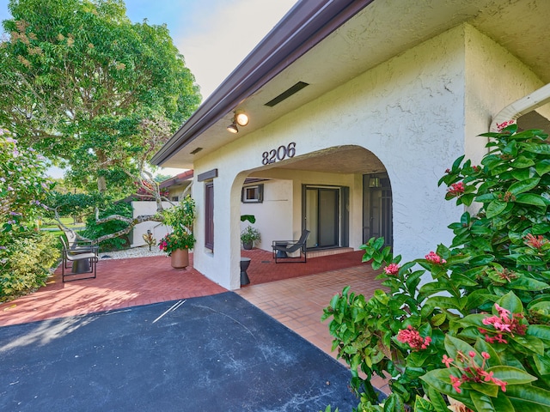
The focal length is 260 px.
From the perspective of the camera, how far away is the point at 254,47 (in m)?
2.40

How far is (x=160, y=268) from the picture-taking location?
7.77 metres

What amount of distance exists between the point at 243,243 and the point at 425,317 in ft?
33.5

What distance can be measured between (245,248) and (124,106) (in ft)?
31.2

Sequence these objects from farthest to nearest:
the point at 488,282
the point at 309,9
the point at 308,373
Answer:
the point at 308,373 > the point at 309,9 > the point at 488,282

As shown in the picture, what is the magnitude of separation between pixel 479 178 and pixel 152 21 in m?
16.1

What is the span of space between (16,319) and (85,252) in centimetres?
300

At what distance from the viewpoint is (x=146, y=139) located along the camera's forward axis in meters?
10.0

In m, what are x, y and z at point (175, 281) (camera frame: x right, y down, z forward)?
(-2.46, 1.86, 6.34)

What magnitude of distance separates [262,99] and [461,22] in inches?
79.4

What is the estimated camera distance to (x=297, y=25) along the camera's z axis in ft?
6.28

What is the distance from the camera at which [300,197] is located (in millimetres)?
9086

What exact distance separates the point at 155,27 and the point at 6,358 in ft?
49.8

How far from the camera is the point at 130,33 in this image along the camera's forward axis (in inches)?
446

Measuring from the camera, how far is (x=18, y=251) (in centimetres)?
519

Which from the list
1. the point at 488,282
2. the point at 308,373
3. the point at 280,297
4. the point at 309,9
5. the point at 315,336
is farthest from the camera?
the point at 280,297

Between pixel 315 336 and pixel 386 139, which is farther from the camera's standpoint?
pixel 315 336

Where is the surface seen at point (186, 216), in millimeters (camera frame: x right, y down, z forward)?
(-2545, 307, 7332)

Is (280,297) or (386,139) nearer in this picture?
(386,139)

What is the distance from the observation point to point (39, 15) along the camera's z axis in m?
9.95

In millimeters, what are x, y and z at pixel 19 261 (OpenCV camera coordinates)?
(-5078, 1101, 5090)

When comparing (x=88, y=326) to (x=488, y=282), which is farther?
(x=88, y=326)

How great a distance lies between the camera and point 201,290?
557cm
